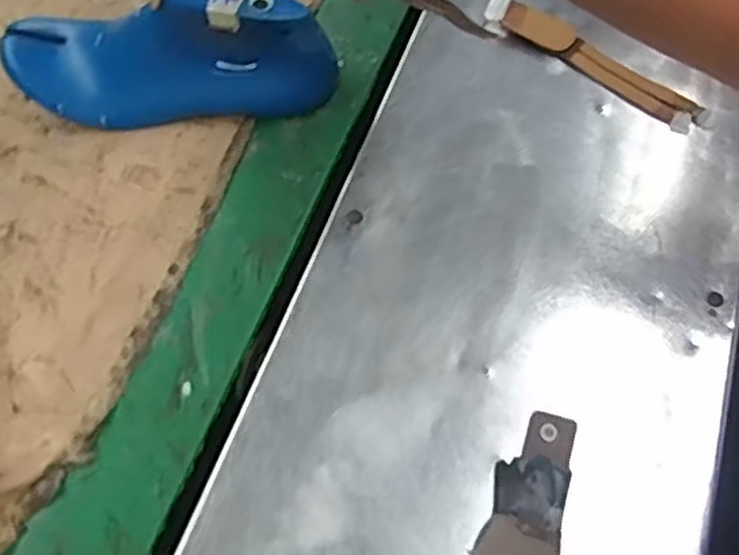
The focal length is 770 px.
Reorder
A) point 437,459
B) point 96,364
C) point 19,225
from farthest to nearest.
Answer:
point 19,225 → point 96,364 → point 437,459

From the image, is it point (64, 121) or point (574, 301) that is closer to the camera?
point (574, 301)

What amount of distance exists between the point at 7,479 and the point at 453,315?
28.6cm

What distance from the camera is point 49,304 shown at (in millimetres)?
584

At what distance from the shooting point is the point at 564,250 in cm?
52.4

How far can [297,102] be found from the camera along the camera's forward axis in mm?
605

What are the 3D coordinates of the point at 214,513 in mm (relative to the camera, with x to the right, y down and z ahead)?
(-85, 135, 501)

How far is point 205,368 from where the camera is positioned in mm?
537

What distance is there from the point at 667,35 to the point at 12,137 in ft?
1.728

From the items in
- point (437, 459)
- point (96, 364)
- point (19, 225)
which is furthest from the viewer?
point (19, 225)

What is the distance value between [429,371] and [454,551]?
10.6 centimetres

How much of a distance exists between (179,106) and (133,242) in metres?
0.114

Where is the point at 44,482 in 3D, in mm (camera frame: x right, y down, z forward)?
(-189, 118, 528)

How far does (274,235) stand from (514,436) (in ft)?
0.722

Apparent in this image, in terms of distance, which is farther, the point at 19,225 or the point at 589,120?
the point at 19,225

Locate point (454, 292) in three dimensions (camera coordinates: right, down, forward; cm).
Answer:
(6.1, 0.8, 52.6)

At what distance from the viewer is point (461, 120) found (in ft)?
1.936

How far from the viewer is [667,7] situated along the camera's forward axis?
346 mm

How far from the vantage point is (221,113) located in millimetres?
623

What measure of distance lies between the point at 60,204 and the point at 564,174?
37.8 cm

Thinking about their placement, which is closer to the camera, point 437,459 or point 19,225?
point 437,459

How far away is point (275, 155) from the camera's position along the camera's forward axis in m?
0.600

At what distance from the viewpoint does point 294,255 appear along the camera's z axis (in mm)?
559
